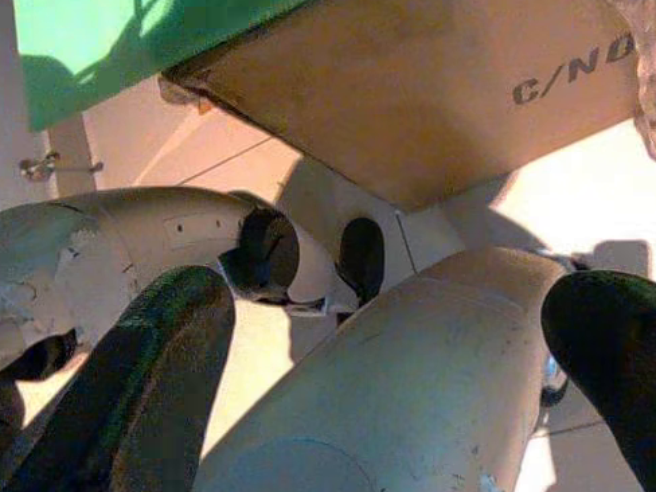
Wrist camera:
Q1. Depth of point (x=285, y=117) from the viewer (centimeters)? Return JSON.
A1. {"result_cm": 38.2}

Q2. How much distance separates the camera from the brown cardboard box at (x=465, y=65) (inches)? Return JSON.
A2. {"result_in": 15.0}

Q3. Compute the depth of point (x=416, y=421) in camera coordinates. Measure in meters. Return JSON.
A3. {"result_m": 0.144}

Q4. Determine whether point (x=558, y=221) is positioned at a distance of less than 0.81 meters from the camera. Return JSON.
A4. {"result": true}

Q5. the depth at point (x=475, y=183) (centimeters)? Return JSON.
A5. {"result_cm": 66.4}

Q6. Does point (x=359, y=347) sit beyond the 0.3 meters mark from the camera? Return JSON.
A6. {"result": false}

